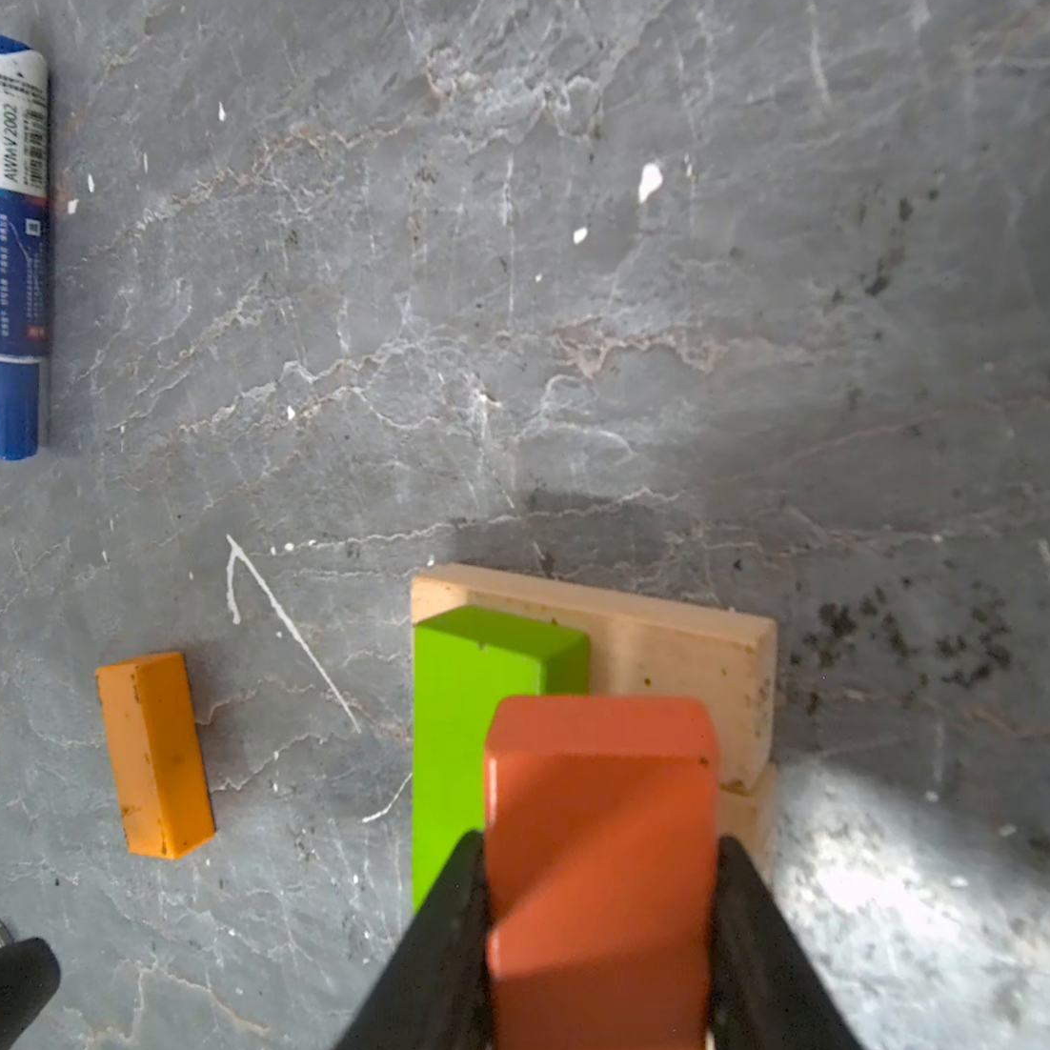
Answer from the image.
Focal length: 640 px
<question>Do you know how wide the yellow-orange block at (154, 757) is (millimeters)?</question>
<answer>around 28 millimeters</answer>
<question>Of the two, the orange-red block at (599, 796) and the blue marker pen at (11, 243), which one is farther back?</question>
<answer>the blue marker pen</answer>
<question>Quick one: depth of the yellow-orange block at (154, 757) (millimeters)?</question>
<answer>around 196 millimeters</answer>
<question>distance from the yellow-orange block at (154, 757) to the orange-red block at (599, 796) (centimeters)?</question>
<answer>around 18.4 centimeters</answer>
